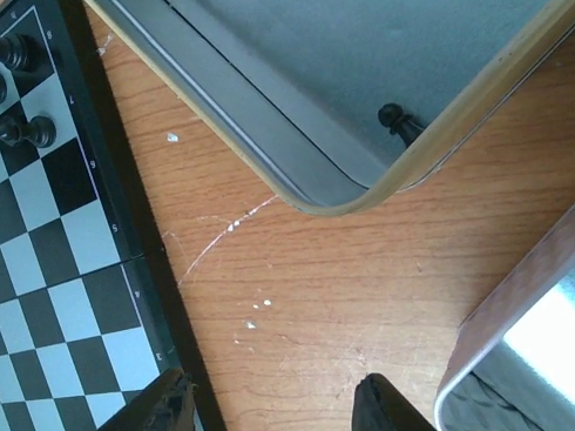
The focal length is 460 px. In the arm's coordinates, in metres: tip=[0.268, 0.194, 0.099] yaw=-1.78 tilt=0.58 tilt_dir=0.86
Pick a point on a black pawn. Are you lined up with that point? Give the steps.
Black pawn: pixel (12, 51)
Where the gripper would land: (399, 276)
Offset right in the picture ≈ -0.181 m
Offset up in the picture ≈ 0.092 m
Picture right, in the arm's axes = (cos(yaw), sin(yaw)) = (cos(-1.78), sin(-1.78)) = (-0.208, -0.978)
Picture up, in the arm's axes = (-sin(yaw), cos(yaw)) = (0.978, -0.208)
Move = offset right × picture right + offset up × picture up = -0.181 × (-0.208, -0.978) + 0.092 × (0.978, -0.208) = (0.128, 0.158) m
Target = tip + move = (0.268, 0.194) + (0.128, 0.158) = (0.396, 0.352) m
Distance to move = √(0.128² + 0.158²) = 0.203 m
Lined up (within 0.02 m)? 0.203 ≥ 0.02, so no
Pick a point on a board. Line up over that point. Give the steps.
Board: pixel (41, 305)
Where the gripper would land: (399, 276)
Offset right in the picture ≈ -0.196 m
Offset up in the picture ≈ -0.042 m
Picture right, in the arm's axes = (cos(yaw), sin(yaw)) = (cos(-1.78), sin(-1.78)) = (-0.208, -0.978)
Picture up, in the arm's axes = (-sin(yaw), cos(yaw)) = (0.978, -0.208)
Move = offset right × picture right + offset up × picture up = -0.196 × (-0.208, -0.978) + (-0.042) × (0.978, -0.208) = (0.000, 0.200) m
Target = tip + move = (0.268, 0.194) + (0.000, 0.200) = (0.268, 0.394) m
Distance to move = √(0.000² + 0.200²) = 0.200 m
Lined up to begin with (within 0.02 m)? 0.200 ≥ 0.02, so no
